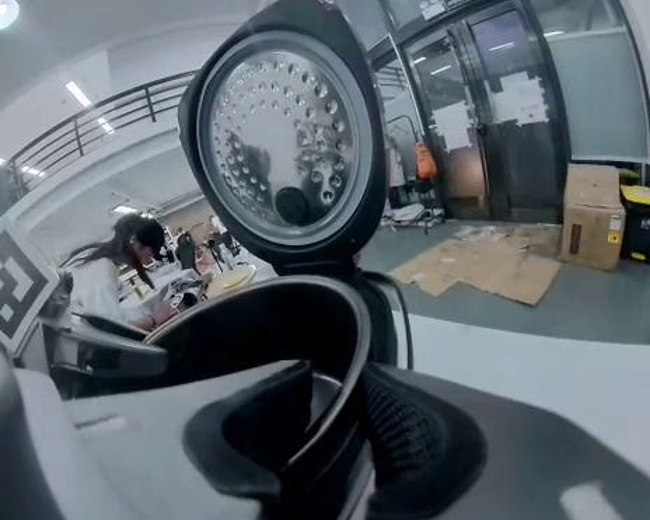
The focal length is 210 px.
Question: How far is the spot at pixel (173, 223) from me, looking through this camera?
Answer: 6.200m

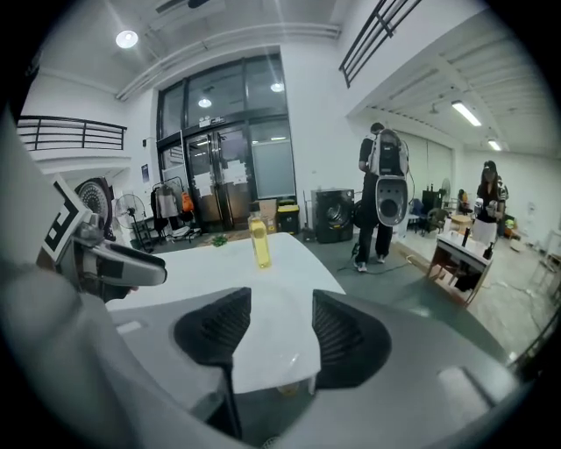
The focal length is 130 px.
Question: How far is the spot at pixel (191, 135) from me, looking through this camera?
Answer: 2.417m

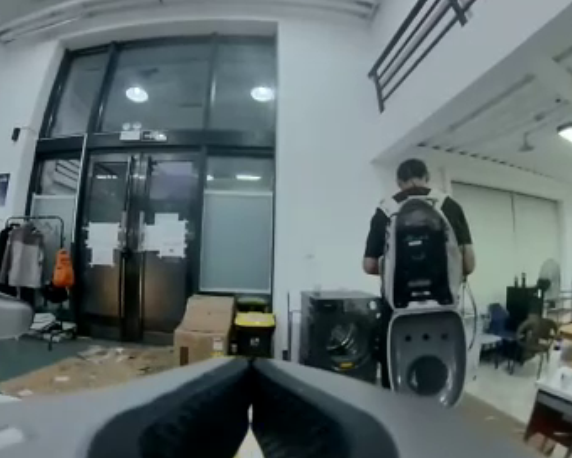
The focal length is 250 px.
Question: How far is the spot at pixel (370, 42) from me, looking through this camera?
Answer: 3.230m

